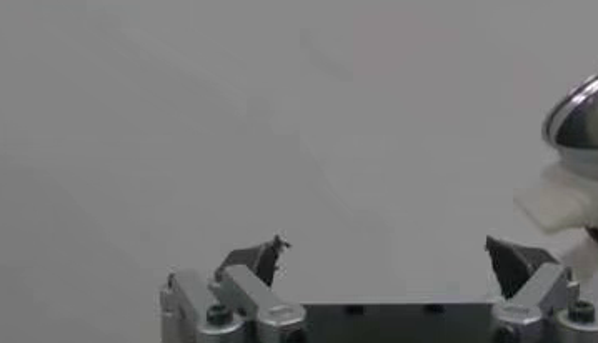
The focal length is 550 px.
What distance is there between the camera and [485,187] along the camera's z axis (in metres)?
0.639

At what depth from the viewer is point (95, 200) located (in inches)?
26.19

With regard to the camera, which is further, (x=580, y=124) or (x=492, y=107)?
(x=492, y=107)

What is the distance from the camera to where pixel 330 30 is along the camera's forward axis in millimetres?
614

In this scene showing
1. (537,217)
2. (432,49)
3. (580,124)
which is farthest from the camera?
(432,49)

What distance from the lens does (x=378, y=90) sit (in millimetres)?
623

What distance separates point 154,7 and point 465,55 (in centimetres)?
35.9

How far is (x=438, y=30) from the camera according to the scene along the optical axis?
0.608 meters

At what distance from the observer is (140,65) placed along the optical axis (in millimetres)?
634

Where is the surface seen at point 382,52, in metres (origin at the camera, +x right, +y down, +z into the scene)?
(0.096, -0.137, 0.616)

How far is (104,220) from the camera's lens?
66.9cm

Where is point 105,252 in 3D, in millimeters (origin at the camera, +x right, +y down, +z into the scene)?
(-223, 92, 675)

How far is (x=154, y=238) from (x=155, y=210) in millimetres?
34

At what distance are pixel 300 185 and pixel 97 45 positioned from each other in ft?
0.916

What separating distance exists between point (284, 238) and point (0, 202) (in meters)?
0.330

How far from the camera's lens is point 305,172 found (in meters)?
0.645

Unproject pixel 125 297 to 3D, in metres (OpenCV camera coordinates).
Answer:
(-0.201, 0.146, 0.683)

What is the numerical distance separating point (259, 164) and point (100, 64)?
21.1cm

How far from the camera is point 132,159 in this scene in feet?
2.145

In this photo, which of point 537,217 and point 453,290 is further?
point 453,290

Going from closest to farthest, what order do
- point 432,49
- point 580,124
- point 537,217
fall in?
point 537,217
point 580,124
point 432,49

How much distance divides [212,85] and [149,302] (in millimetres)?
266

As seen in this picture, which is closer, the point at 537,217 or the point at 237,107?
the point at 537,217
